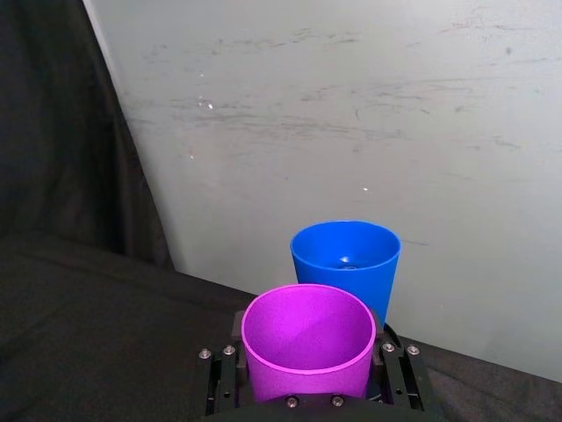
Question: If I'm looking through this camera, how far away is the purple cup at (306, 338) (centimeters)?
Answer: The purple cup at (306, 338) lies at roughly 16.3 cm from the camera.

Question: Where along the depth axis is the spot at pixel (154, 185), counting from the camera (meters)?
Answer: From the viewpoint of this photo, the spot at pixel (154, 185) is 0.910 m away.

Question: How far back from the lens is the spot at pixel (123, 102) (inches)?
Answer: The depth of the spot at pixel (123, 102) is 32.6 in.

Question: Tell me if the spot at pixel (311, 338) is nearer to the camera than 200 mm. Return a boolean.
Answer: True

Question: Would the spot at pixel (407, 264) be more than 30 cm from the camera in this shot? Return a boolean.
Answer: True

